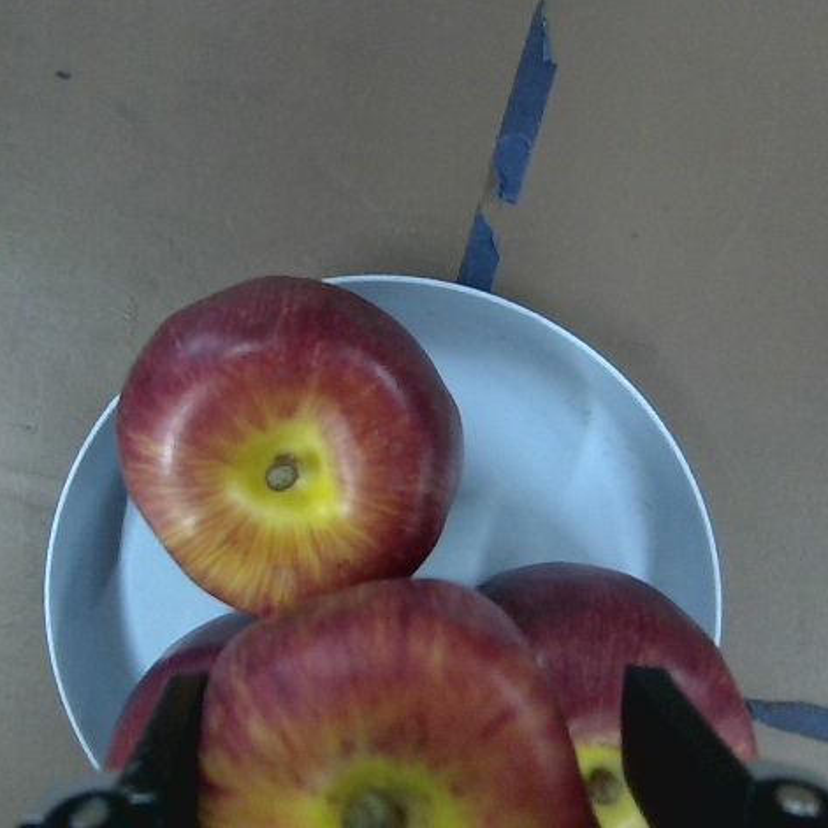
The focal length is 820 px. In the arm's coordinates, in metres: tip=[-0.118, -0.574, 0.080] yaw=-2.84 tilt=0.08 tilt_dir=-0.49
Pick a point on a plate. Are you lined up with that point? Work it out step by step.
Plate: pixel (579, 475)
Going straight down, the gripper lands at: (414, 702)
Gap right in the picture ≈ 0.047 m
Gap up in the picture ≈ 0.034 m
Picture right, in the arm's axes = (cos(yaw), sin(yaw)) = (cos(-2.84), sin(-2.84)) = (-0.955, -0.297)
Picture up, in the arm's axes = (-sin(yaw), cos(yaw)) = (0.297, -0.955)
Move = gap right × picture right + gap up × picture up = 0.047 × (-0.955, -0.297) + 0.034 × (0.297, -0.955) = (-0.035, -0.046) m
New position = tip + move = (-0.118, -0.574) + (-0.035, -0.046) = (-0.153, -0.620) m
Length of the move = √((-0.035)² + (-0.046)²) = 0.058 m
Lined up (within 0.02 m)? 0.058 ≥ 0.02, so no
